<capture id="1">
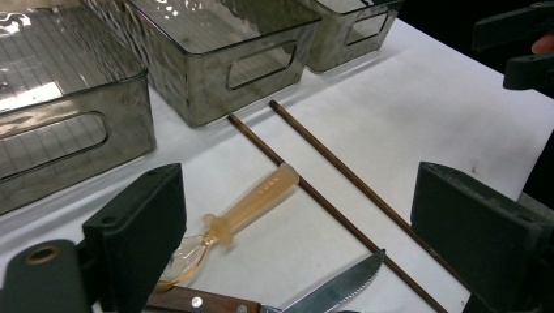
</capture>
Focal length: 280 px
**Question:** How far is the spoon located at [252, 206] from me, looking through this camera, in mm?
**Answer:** Along the camera's viewing axis, the spoon located at [252, 206] is 212mm out.

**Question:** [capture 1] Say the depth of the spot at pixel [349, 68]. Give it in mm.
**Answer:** The distance between the lens and the spot at pixel [349, 68] is 376mm.

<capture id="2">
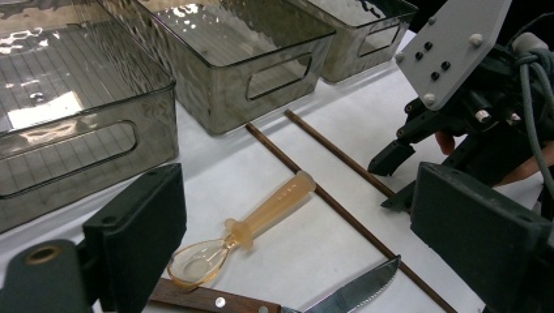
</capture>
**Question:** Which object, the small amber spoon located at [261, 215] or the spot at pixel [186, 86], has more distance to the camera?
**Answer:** Of the small amber spoon located at [261, 215] and the spot at pixel [186, 86], the more remote from the camera is the spot at pixel [186, 86].

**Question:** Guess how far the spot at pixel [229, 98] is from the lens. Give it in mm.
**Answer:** The depth of the spot at pixel [229, 98] is 242mm.

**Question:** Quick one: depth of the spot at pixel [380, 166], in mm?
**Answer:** Looking through the camera, the spot at pixel [380, 166] is about 262mm away.

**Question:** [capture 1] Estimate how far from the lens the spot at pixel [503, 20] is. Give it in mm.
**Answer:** The distance from the camera to the spot at pixel [503, 20] is 237mm.

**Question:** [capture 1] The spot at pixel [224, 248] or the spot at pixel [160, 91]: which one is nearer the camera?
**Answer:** Looking at the spot at pixel [224, 248] and the spot at pixel [160, 91], what sits nearer the lens is the spot at pixel [224, 248].

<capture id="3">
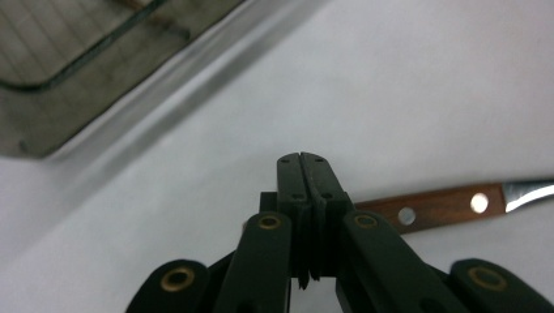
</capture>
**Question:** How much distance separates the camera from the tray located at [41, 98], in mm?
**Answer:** The tray located at [41, 98] appears at a camera distance of 93mm.

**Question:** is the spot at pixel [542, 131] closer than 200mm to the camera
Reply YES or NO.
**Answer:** YES

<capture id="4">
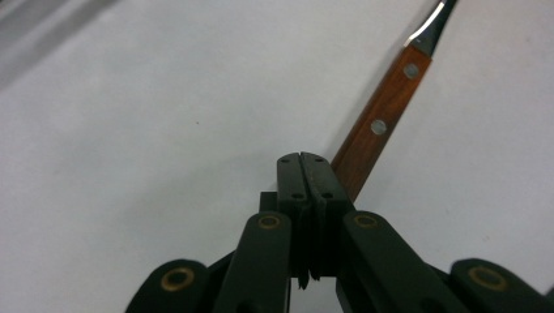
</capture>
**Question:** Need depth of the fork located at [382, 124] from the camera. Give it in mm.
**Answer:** Measured from the camera, the fork located at [382, 124] is 117mm away.

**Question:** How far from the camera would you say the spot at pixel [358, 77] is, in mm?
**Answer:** From the viewpoint of this photo, the spot at pixel [358, 77] is 122mm away.

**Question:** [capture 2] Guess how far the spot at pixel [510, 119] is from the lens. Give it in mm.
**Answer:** The spot at pixel [510, 119] has a depth from the camera of 165mm.

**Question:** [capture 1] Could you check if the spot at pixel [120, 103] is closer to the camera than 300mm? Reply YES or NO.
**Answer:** YES

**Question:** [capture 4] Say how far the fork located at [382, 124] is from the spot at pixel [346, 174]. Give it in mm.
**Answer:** A string stretched from the fork located at [382, 124] to the spot at pixel [346, 174] would measure 26mm.

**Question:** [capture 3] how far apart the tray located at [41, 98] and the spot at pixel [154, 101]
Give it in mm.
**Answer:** The segment joining the tray located at [41, 98] and the spot at pixel [154, 101] has a length of 40mm.

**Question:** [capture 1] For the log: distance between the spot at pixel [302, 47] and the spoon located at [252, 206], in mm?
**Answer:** The estimated distance from the spoon located at [252, 206] to the spot at pixel [302, 47] is 171mm.

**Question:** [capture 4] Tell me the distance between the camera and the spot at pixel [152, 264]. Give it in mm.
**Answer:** The range from the camera to the spot at pixel [152, 264] is 114mm.

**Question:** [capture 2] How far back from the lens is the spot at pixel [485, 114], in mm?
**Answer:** The estimated depth of the spot at pixel [485, 114] from the camera is 165mm.

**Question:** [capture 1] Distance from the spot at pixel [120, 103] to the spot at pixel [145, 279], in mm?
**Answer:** The spot at pixel [120, 103] lies at a distance from the spot at pixel [145, 279] of about 142mm.

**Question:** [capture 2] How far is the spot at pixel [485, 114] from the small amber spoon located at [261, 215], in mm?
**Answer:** The vector from the spot at pixel [485, 114] to the small amber spoon located at [261, 215] has a length of 160mm.

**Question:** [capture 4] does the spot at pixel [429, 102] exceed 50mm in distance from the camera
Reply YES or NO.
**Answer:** YES

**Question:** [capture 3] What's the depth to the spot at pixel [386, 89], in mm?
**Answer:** Relative to the camera, the spot at pixel [386, 89] sits at a depth of 120mm.

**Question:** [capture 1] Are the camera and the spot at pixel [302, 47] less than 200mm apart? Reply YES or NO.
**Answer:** NO

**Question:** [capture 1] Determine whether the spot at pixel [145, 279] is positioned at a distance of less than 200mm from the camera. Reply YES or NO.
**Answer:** YES

